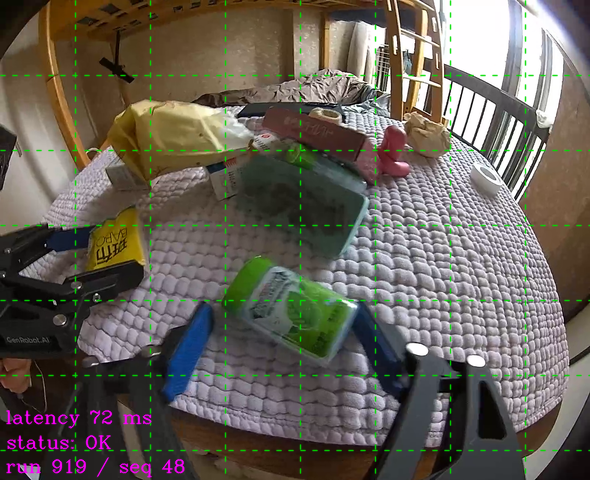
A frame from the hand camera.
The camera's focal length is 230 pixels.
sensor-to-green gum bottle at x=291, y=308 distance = 0.09 m
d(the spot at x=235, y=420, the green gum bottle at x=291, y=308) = 0.06 m
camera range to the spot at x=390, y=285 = 0.12 m
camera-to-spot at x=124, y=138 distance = 0.10 m
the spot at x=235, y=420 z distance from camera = 0.08 m
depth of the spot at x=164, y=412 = 0.05 m
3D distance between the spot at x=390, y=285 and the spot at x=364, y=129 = 0.23 m
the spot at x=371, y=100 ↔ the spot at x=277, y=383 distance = 1.89 m
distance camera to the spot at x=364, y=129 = 0.25 m
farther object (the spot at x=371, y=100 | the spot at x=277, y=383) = the spot at x=371, y=100
